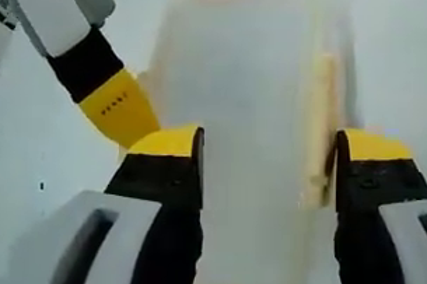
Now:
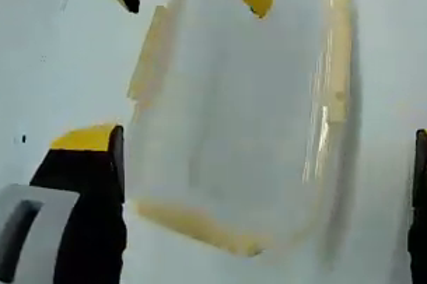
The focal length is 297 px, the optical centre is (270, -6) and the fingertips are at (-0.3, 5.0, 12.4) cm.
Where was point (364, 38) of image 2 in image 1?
[361, 65]
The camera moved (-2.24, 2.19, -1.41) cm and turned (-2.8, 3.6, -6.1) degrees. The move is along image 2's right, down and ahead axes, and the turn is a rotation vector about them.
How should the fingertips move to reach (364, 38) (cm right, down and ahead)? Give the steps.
Match in image 1: (361, 65)
Lens distortion: too large to triangulate
Depth by eye ≈ 19.7 cm
Right of the camera ≈ 6.5 cm
Down from the camera ≈ 3.1 cm
From the fingertips = (right, down, depth) - fingertips = (6.5, 3.1, 19.7) - (-0.3, 5.0, 12.4) = (6.8, -1.9, 7.3) cm
Would the fingertips close on that exact spot? no
